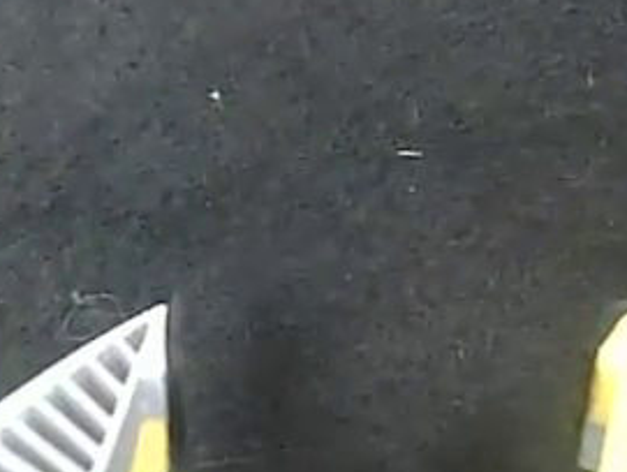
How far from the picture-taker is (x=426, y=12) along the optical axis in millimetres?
144

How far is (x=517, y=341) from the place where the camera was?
0.493 ft

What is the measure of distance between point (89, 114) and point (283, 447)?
5.3cm

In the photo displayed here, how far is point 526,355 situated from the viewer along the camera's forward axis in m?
0.150

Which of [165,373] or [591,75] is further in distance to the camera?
[591,75]

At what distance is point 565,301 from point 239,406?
0.048m

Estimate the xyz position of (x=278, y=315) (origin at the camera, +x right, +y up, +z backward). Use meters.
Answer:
(-0.005, -0.011, -0.146)

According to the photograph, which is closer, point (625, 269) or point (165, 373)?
point (165, 373)

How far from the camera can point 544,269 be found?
0.491 feet

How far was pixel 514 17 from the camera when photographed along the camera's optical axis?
0.146 meters

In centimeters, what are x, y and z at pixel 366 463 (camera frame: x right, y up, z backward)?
(0.7, -3.2, -14.9)

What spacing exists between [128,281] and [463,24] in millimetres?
58

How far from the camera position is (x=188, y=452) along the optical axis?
0.478 feet

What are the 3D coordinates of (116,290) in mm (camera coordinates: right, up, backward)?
(-27, -7, -142)

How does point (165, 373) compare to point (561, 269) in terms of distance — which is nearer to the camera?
point (165, 373)

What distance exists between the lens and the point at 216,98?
0.141 meters

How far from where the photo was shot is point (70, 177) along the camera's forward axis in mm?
140

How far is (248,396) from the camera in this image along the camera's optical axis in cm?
14.6

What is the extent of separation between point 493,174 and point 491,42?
18 mm

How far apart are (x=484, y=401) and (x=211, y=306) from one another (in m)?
0.040
